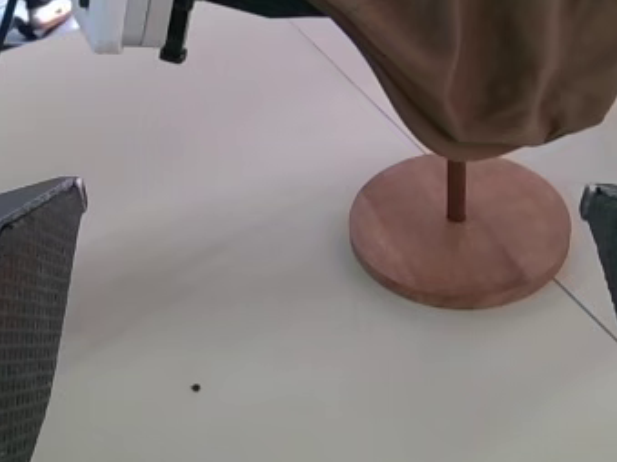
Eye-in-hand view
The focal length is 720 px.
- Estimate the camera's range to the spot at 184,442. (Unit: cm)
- 39.2 cm
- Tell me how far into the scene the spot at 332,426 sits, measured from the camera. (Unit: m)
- 0.391 m
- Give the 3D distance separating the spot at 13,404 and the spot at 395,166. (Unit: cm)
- 46.9 cm
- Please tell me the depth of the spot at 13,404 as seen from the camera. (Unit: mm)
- 74 mm
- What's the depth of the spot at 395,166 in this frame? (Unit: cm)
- 52.9 cm
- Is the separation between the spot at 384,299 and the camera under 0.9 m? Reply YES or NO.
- YES
